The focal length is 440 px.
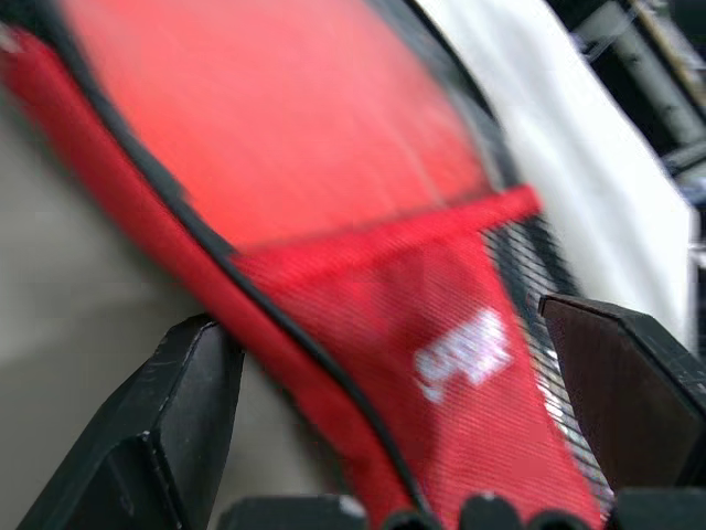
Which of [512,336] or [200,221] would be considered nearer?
[200,221]

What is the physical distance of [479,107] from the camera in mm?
212

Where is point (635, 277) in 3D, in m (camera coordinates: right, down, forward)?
(0.194, 0.008, 0.296)

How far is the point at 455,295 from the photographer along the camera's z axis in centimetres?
12.5

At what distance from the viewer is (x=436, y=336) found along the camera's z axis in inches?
4.53

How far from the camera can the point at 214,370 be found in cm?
7.7

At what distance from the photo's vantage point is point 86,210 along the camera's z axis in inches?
3.46

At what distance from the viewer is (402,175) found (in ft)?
0.476

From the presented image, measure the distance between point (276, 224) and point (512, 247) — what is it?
0.358 feet

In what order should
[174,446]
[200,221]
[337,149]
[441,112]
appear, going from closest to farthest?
[174,446]
[200,221]
[337,149]
[441,112]

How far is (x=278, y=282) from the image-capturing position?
3.42 inches

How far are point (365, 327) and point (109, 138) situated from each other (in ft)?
0.208

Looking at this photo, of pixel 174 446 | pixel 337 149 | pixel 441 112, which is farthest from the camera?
pixel 441 112

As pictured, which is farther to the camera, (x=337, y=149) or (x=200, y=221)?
(x=337, y=149)

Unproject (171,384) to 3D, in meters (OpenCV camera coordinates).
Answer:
(-0.027, 0.018, 0.065)

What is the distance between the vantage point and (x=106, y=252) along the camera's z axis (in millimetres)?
88

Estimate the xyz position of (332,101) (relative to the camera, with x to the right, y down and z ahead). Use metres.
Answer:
(-0.006, -0.053, 0.139)

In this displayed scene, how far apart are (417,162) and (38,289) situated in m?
0.119

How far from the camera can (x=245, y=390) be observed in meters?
0.093

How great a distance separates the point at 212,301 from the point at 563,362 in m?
0.075

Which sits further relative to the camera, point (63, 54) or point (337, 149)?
point (337, 149)

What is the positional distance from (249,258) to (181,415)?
1.29 inches

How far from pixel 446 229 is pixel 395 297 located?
0.131 ft
